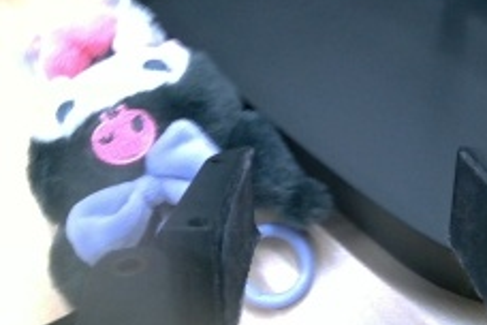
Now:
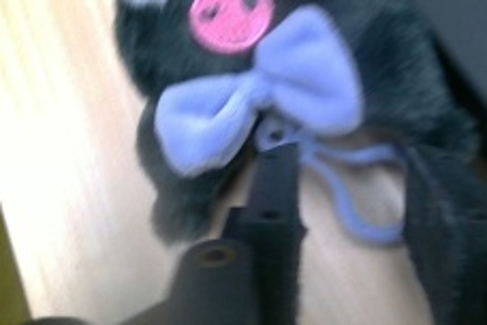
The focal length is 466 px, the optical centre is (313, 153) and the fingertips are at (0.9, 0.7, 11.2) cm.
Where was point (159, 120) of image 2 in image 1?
[69, 228]
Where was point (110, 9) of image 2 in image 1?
[24, 158]
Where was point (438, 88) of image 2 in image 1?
[291, 166]
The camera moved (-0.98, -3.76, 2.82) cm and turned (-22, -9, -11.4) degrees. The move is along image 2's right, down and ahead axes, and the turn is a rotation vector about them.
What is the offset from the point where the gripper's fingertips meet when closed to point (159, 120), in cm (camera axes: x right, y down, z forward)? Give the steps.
Same point in image 1: (69, 228)
Lens distortion: small
Corrected for the turn = (69, 228) rotated by (22, 9, 11.4) degrees = (158, 7)
Disparity in y = 7 − 120 = -113 px
Pixels from centre = 7 − 153 = -146 px
Depth = (focal length × move down − pixels from centre × move ahead) / disparity = (466 × (-3.76) − (-146) × 2.82) / (-113) = (-1752.16 − (-411.72)) / (-113) = -1340.44 / (-113) = 11.9 cm
Right of the camera = (x − centre x) × depth / focal length = (159 − 313) × 11.9 / 466 = -3.9 cm
Down from the camera = (y − centre y) × depth / focal length = (120 − 153) × 11.9 / 466 = -0.8 cm
From the fingertips = (right, down, depth) − fingertips = (-3.9, -0.8, 11.9) − (0.9, 0.7, 11.2) = (-4.8, -1.5, 0.7) cm
Would closing now pinch that exact spot? maybe
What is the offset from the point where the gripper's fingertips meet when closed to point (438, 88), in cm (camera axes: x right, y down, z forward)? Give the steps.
Same point in image 1: (291, 166)
Lens distortion: small
Corrected for the turn = (291, 166) rotated by (22, 9, 11.4) degrees = (382, -17)
Disparity in y = -17 − 88 = -105 px
Pixels from centre = -17 − 153 = -170 px
Depth = (focal length × move down − pixels from centre × move ahead) / disparity = (466 × (-3.76) − (-170) × 2.82) / (-105) = (-1752.16 − (-479.4)) / (-105) = -1272.76 / (-105) = 12.1 cm
Right of the camera = (x − centre x) × depth / focal length = (438 − 313) × 12.1 / 466 = 3.2 cm
Down from the camera = (y − centre y) × depth / focal length = (88 − 153) × 12.1 / 466 = -1.7 cm
From the fingertips = (right, down, depth) − fingertips = (3.2, -1.7, 12.1) − (0.9, 0.7, 11.2) = (2.3, -2.4, 0.9) cm
Would closing now pinch that exact spot? no
